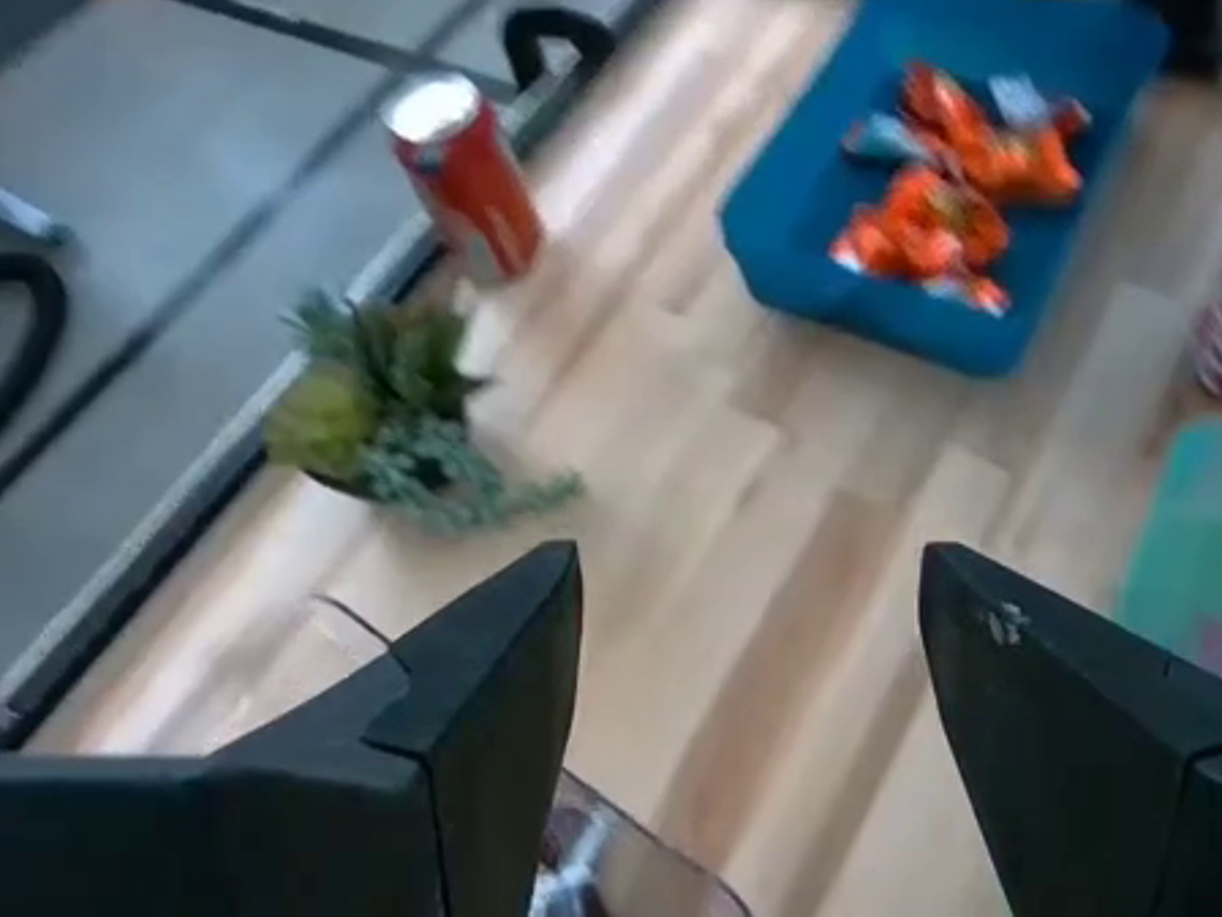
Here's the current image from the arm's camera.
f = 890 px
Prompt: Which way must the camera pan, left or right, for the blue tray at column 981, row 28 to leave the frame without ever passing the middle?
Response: Left

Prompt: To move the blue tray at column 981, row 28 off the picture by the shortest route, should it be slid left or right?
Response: Right

